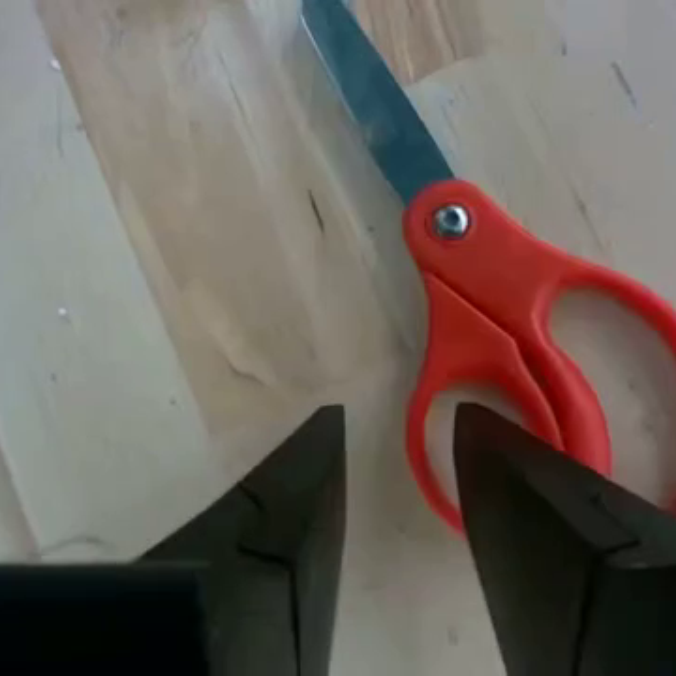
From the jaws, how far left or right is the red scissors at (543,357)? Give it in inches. 0.9 right
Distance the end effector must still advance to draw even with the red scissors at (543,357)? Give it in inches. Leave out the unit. 0.3
